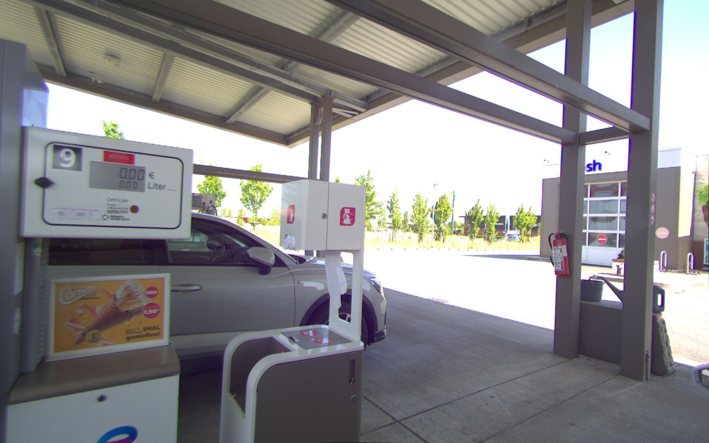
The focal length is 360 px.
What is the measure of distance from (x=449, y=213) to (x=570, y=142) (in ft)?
118

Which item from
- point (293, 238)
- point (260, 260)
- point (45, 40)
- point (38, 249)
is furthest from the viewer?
point (260, 260)

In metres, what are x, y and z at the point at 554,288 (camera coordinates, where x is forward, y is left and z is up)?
(4.40, -2.38, -0.75)

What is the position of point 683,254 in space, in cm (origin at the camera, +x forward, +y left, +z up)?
(1420, -1276, -113)

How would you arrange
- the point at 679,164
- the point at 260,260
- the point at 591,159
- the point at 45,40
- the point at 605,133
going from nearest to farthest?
the point at 45,40
the point at 260,260
the point at 605,133
the point at 679,164
the point at 591,159

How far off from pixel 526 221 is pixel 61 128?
5849cm

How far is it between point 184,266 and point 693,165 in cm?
1876

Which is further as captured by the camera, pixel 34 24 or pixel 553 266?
pixel 553 266

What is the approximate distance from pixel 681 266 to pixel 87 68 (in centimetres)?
1774

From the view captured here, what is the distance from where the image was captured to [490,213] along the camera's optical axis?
4289 centimetres

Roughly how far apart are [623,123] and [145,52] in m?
4.15

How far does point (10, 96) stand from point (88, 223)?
1.44 ft

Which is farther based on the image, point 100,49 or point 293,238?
point 293,238

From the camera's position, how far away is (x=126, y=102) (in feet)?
4.47

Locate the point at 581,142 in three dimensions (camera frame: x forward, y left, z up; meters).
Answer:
(4.28, -2.64, 0.93)

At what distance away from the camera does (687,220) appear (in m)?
14.3

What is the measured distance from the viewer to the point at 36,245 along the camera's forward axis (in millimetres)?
1325

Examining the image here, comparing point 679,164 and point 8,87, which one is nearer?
point 8,87

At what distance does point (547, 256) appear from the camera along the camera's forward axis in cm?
432

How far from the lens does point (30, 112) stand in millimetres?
1411

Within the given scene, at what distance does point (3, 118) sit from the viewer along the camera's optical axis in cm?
109

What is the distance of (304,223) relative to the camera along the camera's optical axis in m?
1.90

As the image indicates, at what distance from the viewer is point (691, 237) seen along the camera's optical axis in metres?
14.3
